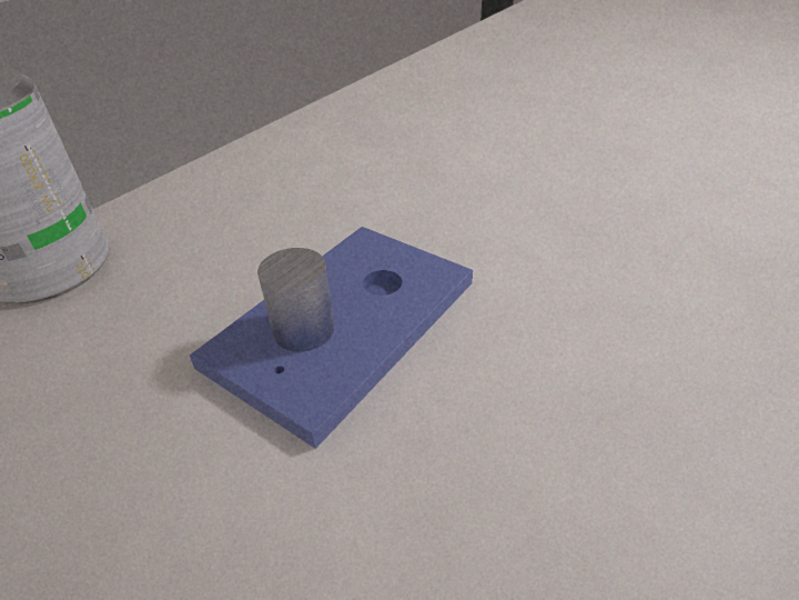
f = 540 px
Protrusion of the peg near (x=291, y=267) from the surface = 1.6 in
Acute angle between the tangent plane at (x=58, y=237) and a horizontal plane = 90°
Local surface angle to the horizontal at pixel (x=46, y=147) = 90°
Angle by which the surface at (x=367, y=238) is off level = 0°
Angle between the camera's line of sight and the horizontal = 41°
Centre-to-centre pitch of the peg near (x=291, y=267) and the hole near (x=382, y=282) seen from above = 2.1 in
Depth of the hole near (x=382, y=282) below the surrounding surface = 0.4 in
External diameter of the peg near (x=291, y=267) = 1.2 in
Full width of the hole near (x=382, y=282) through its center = 0.9 in
